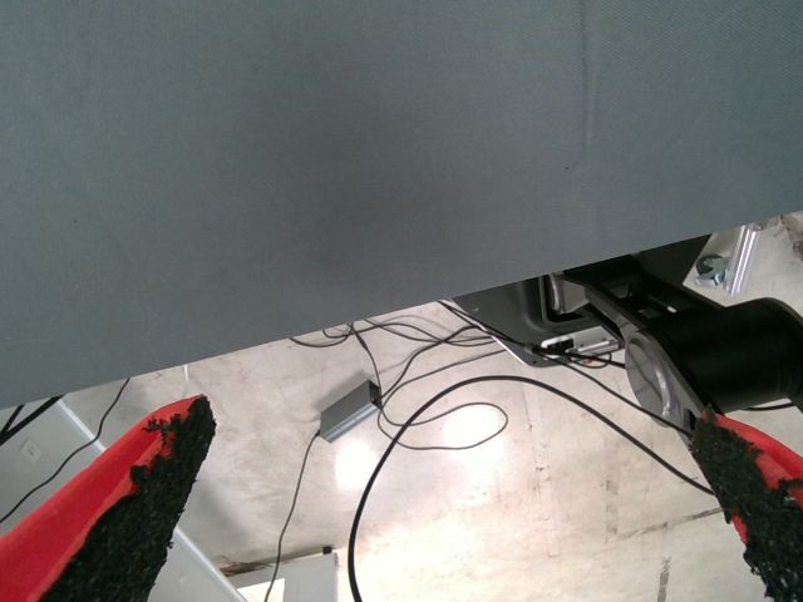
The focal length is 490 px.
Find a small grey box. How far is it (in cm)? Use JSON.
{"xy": [355, 406], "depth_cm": 148.8}
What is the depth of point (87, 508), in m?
0.066
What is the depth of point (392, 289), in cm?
28.9
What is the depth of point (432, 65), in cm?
22.5
